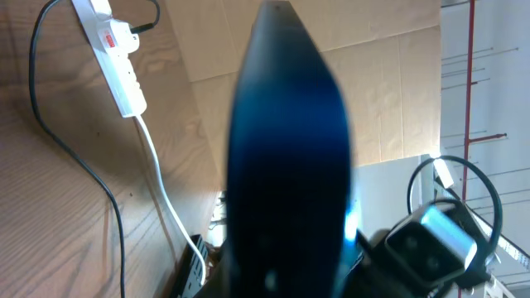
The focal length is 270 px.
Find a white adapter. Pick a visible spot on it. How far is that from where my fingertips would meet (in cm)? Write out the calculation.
Where the fingertips would meet: pixel (264, 244), depth: about 9.5 cm
White adapter: pixel (114, 42), depth: about 40.5 cm
Forward = object depth - fingertip depth = 40.5 - 9.5 = 31.0 cm
Right of the fingertips: about -23.0 cm
Down from the fingertips: about -19.5 cm
Distance = sqrt(forward^2 + right^2 + down^2) = sqrt(31.0^2 + (-23.0)^2 + (-19.5)^2) = 43.2 cm
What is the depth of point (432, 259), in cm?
18.7
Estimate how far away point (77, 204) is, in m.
0.334
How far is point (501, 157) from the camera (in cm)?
314.4
